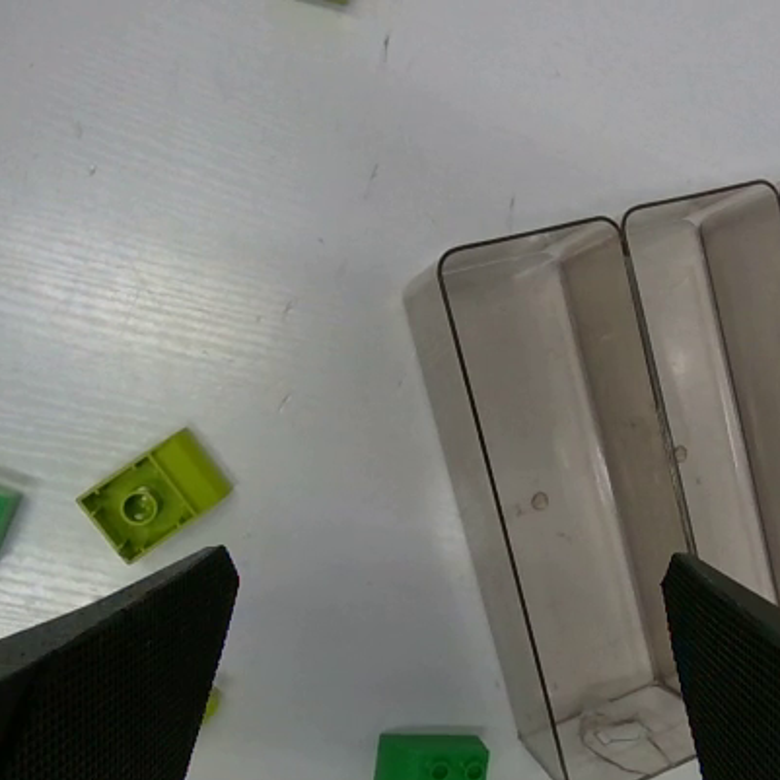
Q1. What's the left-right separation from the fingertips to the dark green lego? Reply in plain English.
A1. Probably 1.2 centimeters to the left.

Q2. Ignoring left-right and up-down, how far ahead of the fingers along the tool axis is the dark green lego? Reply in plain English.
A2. Estimated 2.7 centimeters.

